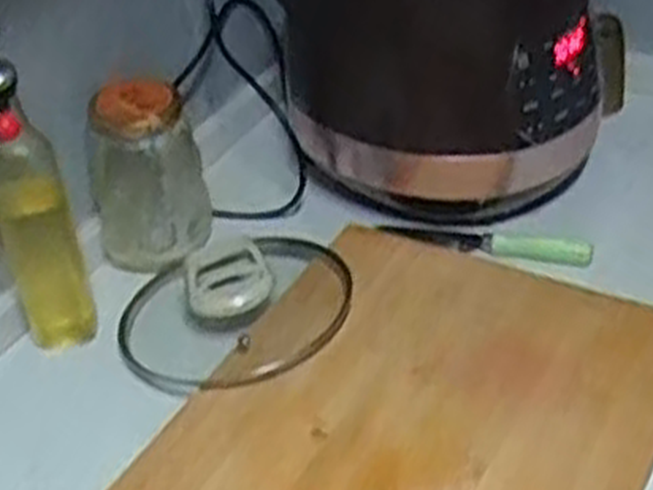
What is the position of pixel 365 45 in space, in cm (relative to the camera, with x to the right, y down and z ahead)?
(3.6, -18.6, 101.9)

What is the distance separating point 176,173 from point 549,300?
0.356 meters

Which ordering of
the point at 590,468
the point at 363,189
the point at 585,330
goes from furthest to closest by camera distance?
the point at 363,189, the point at 585,330, the point at 590,468

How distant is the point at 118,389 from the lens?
91.3cm

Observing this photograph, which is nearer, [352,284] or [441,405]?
[441,405]

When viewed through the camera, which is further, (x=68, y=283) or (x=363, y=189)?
(x=363, y=189)

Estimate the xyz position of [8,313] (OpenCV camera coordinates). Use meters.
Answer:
(-0.278, 0.060, 0.947)

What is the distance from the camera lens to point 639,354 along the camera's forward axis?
88.9 cm

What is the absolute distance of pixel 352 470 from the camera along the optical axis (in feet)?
2.628

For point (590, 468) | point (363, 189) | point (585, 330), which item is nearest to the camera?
point (590, 468)

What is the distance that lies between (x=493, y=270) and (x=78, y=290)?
0.371 metres

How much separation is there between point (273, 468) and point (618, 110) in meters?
0.616

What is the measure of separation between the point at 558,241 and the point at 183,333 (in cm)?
36.0

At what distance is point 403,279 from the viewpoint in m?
0.975

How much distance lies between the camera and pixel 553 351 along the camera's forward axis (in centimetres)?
89.2

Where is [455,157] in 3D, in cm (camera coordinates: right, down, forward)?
(11.7, -7.9, 98.5)

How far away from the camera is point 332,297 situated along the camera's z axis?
978mm

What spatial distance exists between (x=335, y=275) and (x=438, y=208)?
0.131 meters

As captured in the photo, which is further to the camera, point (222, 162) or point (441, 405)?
point (222, 162)

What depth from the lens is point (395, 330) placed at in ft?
3.021

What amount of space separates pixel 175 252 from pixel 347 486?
33.6 cm

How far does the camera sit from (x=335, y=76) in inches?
41.21

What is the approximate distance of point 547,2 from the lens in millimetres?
962
